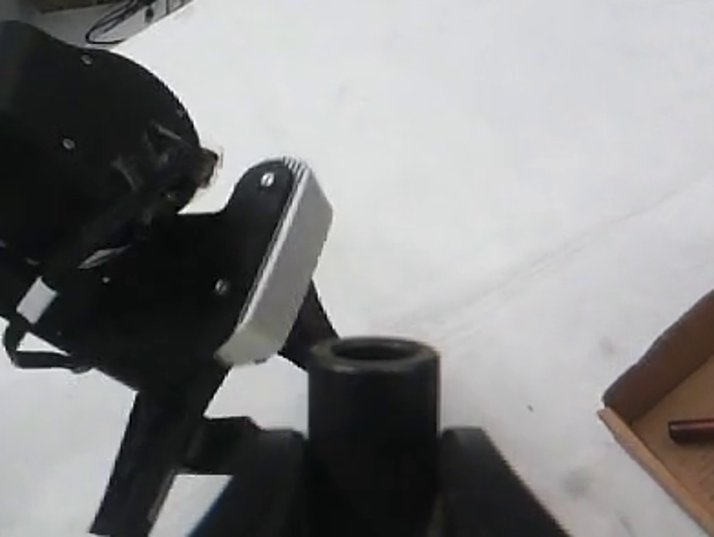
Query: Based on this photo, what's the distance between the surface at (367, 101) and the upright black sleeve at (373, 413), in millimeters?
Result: roughly 544mm
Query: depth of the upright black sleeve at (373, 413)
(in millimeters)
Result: I'd estimate 108mm.
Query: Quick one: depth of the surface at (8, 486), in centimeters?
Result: Depth: 57.4cm.
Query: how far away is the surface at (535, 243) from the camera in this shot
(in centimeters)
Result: 52.8cm, roughly.
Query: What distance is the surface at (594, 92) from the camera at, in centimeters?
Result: 56.9cm from the camera.
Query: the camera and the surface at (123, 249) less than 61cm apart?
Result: Yes.
